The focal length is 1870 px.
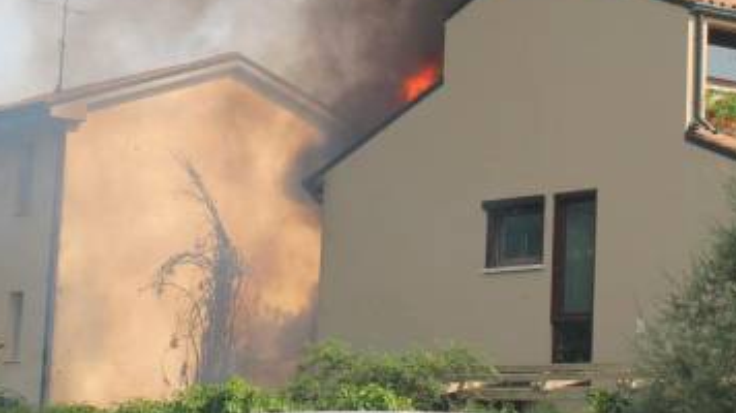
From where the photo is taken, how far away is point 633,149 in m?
24.7

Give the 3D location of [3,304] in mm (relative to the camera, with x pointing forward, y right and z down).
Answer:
(39410, -7651, 2058)

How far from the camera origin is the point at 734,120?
79.1 feet

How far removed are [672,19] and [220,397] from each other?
7.67m

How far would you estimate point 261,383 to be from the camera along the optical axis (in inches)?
1505

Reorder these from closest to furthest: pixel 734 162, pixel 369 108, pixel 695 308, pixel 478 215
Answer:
1. pixel 695 308
2. pixel 734 162
3. pixel 478 215
4. pixel 369 108

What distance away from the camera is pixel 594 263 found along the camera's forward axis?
82.3ft

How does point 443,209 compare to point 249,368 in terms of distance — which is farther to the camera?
point 249,368

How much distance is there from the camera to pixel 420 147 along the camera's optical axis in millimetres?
28985

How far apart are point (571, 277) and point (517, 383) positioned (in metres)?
2.59

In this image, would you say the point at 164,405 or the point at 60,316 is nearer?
the point at 164,405

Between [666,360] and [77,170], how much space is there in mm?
22265

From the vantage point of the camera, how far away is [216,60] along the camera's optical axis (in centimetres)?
3971

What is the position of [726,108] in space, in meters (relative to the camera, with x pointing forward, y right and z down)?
(24.15, 4.63, -1.27)

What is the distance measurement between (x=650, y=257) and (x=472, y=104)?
487cm

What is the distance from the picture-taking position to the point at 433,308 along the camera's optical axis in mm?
27888

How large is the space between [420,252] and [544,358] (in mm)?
3546

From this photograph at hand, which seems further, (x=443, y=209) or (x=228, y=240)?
(x=228, y=240)

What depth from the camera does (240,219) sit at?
39156mm

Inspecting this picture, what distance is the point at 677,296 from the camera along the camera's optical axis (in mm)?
17939

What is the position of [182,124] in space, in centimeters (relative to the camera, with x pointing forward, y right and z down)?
(3958, -390, -172)

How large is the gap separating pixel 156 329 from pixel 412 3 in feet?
31.9

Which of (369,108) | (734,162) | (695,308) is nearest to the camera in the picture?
(695,308)
